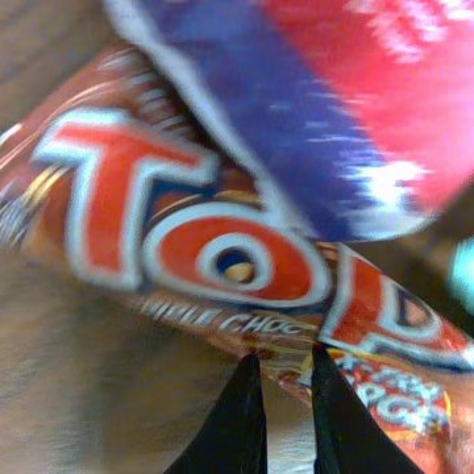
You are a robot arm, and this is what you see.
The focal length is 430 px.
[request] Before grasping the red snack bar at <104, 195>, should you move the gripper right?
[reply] No.
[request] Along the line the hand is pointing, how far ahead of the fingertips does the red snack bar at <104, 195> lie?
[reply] 0.6 centimeters.
